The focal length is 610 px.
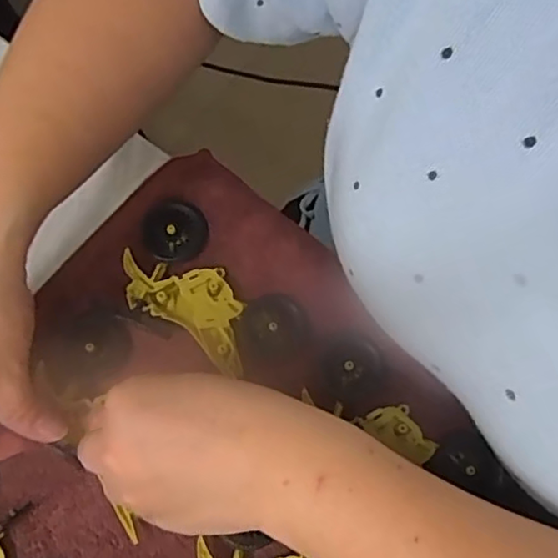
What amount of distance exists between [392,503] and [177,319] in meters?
0.17

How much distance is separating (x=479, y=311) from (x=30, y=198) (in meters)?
0.20

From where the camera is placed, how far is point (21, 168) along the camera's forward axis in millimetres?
280

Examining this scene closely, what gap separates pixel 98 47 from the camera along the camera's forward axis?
0.29m

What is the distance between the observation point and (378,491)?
0.781 feet

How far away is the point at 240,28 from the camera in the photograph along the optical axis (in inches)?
13.35

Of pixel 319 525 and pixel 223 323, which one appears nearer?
pixel 319 525

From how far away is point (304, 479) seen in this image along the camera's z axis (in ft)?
0.80

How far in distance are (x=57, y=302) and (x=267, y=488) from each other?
183 millimetres

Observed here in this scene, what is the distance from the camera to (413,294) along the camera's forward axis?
27.1 centimetres

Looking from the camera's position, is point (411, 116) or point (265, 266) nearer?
point (411, 116)

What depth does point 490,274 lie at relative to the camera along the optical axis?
0.780ft

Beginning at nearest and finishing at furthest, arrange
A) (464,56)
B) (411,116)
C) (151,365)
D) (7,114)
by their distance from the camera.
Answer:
(464,56)
(411,116)
(7,114)
(151,365)

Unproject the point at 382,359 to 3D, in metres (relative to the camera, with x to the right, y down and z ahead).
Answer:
(0.058, 0.045, 0.343)

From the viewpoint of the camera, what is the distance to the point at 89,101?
0.29 m

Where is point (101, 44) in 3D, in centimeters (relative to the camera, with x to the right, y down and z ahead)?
(-8.2, -10.9, 29.2)

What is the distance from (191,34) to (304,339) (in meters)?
0.18

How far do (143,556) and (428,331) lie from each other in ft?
0.63

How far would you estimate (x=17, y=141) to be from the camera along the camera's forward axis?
281mm

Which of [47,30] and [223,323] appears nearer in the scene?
[47,30]

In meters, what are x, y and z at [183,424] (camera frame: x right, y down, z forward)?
(-0.040, 0.062, 0.262)

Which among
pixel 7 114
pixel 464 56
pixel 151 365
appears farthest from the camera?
pixel 151 365

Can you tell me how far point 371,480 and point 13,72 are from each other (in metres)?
0.24
